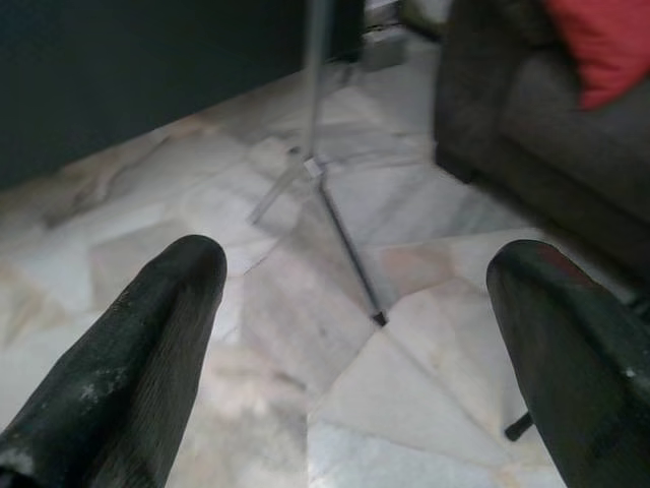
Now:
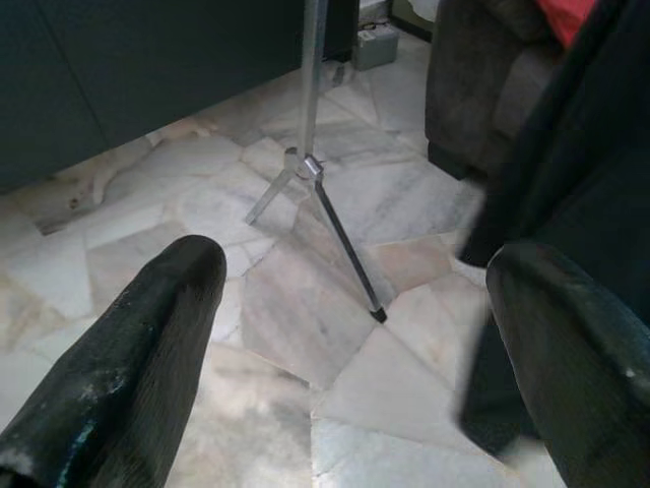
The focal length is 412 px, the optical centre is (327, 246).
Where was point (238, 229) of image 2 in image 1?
[240, 228]
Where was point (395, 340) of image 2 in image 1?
[395, 344]
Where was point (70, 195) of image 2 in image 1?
[74, 191]
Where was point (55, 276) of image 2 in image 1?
[56, 271]
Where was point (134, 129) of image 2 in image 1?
[138, 126]
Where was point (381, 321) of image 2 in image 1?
[382, 325]
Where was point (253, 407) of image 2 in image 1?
[249, 408]
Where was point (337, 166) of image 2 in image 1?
[342, 167]
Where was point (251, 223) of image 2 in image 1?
[253, 222]
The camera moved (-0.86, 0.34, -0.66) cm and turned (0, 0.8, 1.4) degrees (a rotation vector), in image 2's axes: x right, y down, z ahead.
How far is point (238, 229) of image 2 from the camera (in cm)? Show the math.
Same point in image 1: (240, 228)
Lens distortion: small
Without the rotation = (240, 228) rotated by (0, -0.8, -1.4) degrees = (234, 230)
Parallax in x = 234 - 238 = -4 px, too small to triangulate
Depth by eye: about 95.7 cm
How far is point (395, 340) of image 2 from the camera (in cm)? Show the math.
Same point in image 1: (395, 344)
Lens distortion: small
Without the rotation = (395, 344) rotated by (0, -0.8, -1.4) degrees = (391, 342)
Parallax in x = 391 - 395 = -4 px, too small to triangulate
Depth by eye: about 81.9 cm
